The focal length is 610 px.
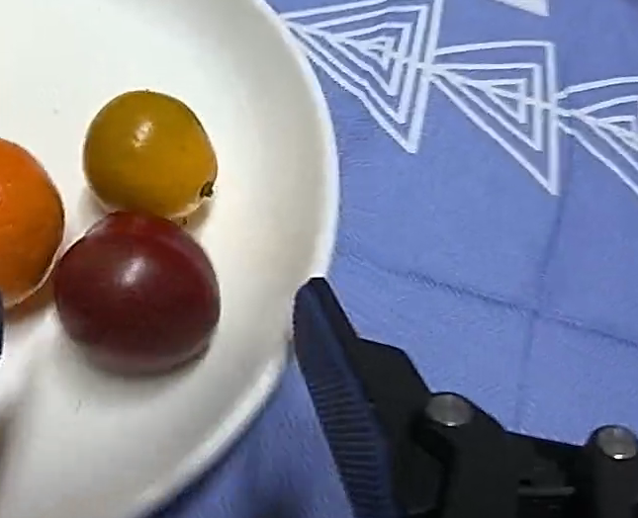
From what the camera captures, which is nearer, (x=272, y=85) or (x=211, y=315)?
(x=211, y=315)

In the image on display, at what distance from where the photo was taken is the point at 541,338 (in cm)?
19.5

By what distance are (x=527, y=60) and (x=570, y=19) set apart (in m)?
0.057

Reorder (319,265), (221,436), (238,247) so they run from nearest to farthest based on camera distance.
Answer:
(221,436)
(319,265)
(238,247)

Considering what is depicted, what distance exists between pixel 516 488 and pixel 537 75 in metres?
0.230

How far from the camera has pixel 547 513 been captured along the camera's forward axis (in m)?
0.075

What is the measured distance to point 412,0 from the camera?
270 mm

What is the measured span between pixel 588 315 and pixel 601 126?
96mm

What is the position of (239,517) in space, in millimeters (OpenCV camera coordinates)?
(-17, 69, 152)

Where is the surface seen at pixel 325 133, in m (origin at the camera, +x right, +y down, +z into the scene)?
(0.002, -0.035, 0.172)

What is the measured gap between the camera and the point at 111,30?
210 mm

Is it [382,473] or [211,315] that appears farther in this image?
[211,315]

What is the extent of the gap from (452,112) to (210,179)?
11.8cm

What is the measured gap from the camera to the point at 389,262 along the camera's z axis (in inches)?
7.79

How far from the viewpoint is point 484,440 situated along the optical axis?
7.8 centimetres

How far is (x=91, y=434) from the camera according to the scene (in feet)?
0.467

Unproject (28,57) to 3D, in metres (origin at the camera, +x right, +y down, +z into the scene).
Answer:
(-0.108, -0.075, 0.200)

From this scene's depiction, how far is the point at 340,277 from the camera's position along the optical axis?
0.192 m

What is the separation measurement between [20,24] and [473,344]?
206mm

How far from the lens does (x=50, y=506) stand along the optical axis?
12.1cm

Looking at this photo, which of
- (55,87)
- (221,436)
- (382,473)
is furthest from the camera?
(55,87)

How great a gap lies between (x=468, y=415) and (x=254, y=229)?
103mm

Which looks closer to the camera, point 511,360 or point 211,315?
point 211,315
